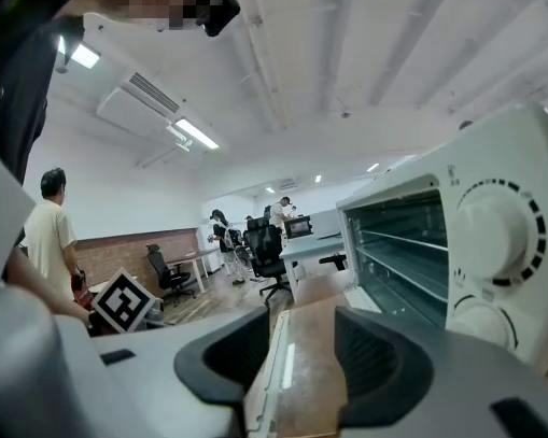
Q: how about the spot at column 301, row 156, is it farther than 2.2 meters from the camera
Reply YES or NO.
A: YES
Q: How far off is the spot at column 272, row 349 from whoever took this picture?
A: 0.28 meters
Q: The spot at column 153, row 185 is how far from the camera?
A: 3.18 meters
Q: The spot at column 255, row 242 — depth?
A: 2.34 meters
Q: From this vantage point, how far off is the spot at column 173, row 179?
A: 3.79 meters
Q: Report the depth difference of the spot at column 314, row 191 with respect to the spot at column 209, row 156.
A: 2.08 meters
Q: Next, the distance between the spot at column 272, row 349 and the spot at column 173, row 179.
A: 4.49 meters
Q: Length of the straight line joining the spot at column 255, row 242 and the spot at column 153, row 185?
A: 2.72 meters
